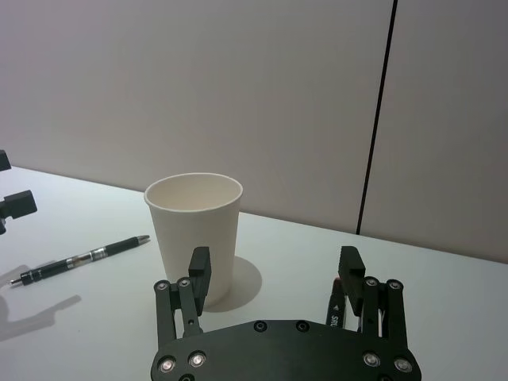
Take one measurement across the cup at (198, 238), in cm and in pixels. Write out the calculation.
Real span: about 7.4 cm
Edges: (156, 233), (235, 243)
Span in the image = sqrt((235 - 156)^2 + (243 - 233)^2) = 80 px
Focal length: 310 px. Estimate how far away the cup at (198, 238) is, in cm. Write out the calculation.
Distance from the camera = focal length * real span / span in the image = 310 * 7.4 / 80 = 28.7 cm
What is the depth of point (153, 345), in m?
0.262
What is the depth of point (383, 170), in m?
0.391
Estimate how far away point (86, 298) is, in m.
0.311
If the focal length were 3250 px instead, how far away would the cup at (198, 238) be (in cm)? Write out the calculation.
Distance from the camera = focal length * real span / span in the image = 3250 * 7.4 / 80 = 300.6 cm
